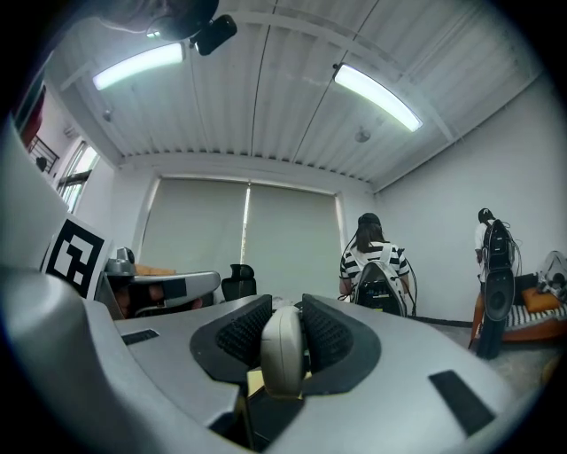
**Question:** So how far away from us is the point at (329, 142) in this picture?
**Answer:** Estimated at 2333 mm.

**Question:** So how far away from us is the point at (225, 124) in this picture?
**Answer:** Estimated at 1925 mm.

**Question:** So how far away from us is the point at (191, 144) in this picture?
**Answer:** Estimated at 2239 mm.

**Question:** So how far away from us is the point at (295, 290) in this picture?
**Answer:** Estimated at 2749 mm.

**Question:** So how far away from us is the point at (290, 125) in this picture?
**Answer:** Estimated at 2018 mm.

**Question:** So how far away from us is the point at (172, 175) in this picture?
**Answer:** Estimated at 2490 mm.

